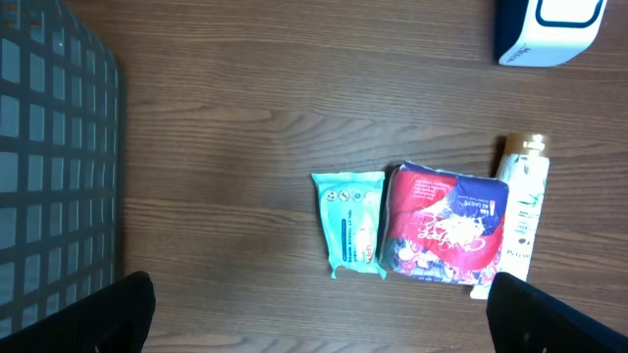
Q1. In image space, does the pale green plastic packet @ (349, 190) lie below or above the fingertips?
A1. Above

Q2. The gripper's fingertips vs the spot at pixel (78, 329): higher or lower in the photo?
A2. Higher

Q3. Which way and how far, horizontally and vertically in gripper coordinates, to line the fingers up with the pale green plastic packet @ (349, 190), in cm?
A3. Right 4.1 cm, down 10.8 cm

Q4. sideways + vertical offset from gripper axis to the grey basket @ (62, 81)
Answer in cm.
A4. Left 20.4 cm, up 3.0 cm

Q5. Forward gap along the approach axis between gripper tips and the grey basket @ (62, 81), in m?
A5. 0.191 m

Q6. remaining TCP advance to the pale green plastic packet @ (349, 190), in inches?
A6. 10.3 in

